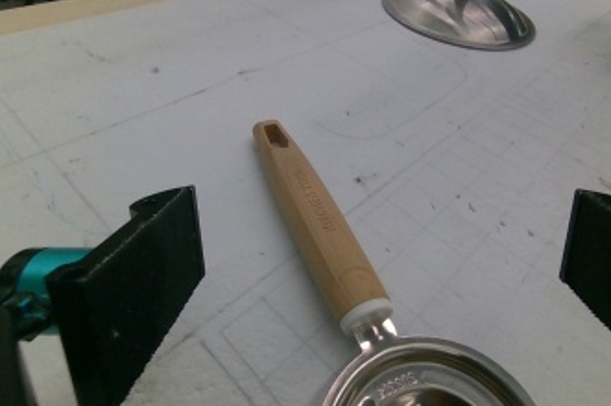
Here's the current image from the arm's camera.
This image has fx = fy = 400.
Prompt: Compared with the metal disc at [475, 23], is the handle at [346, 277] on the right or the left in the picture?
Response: left

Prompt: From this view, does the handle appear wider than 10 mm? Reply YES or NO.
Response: YES

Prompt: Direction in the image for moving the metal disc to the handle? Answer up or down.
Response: down

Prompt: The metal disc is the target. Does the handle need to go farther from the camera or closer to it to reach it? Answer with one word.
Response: farther

